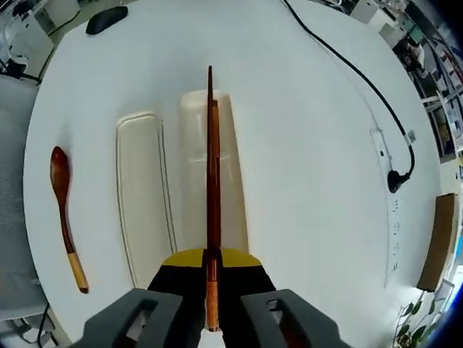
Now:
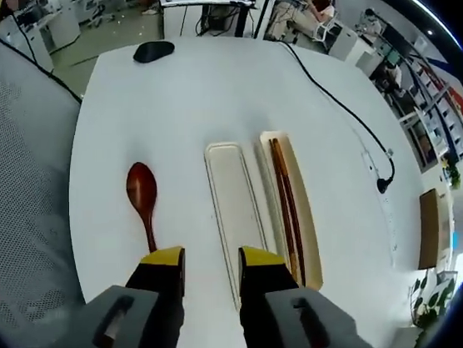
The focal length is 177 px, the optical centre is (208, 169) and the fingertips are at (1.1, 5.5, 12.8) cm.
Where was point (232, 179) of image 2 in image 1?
[141, 157]
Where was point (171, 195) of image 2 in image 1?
[81, 179]
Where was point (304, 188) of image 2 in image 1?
[239, 164]
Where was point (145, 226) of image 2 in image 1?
[60, 212]
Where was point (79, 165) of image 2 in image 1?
[29, 151]
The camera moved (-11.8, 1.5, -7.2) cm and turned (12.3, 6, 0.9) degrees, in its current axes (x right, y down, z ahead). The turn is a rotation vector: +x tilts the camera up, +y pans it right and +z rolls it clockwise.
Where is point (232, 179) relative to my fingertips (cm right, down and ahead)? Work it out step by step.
Match in image 1: (141, 157)
Lens distortion: small
Corrected for the turn = (141, 157) rotated by (-12.3, -6, -0.9) degrees = (118, 197)
Parallax in x = 118 - 232 = -114 px
Pixels from centre = 118 - 208 = -90 px
Depth = (focal length * move right - pixels from centre * move ahead) / parallax = (177 * (-11.8) - (-90) * (-7.2)) / (-114) = (-2088.6 - 648) / (-114) = -2736.6 / (-114) = 24.0 cm
Right of the camera = (x - centre x) * depth / focal length = (232 - 208) * 24.0 / 177 = 3.3 cm
Down from the camera = (y - centre y) * depth / focal length = (179 - 169) * 24.0 / 177 = 1.4 cm
Offset = (right, down, depth) - fingertips = (3.3, 1.4, 24.0) - (1.1, 5.5, 12.8) = (2.2, -4.1, 11.2) cm
Between the fingers? no
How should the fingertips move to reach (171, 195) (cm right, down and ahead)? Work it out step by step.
Match in image 1: (81, 179)
Lens distortion: too large to triangulate
Estimated depth ~ 21.8 cm
Right of the camera ~ -4.7 cm
Down from the camera ~ 3.4 cm
Offset = (right, down, depth) - fingertips = (-4.7, 3.4, 21.8) - (1.1, 5.5, 12.8) = (-5.8, -2.1, 9.0) cm
Between the fingers? no
